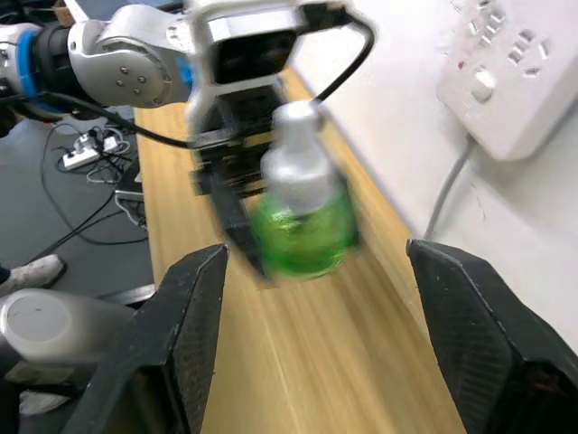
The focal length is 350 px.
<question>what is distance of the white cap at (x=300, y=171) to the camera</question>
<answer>Around 141 millimeters</answer>
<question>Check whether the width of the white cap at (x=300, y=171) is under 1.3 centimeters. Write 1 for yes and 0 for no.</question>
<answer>0</answer>
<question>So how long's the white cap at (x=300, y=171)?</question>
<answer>Around 46 millimeters</answer>
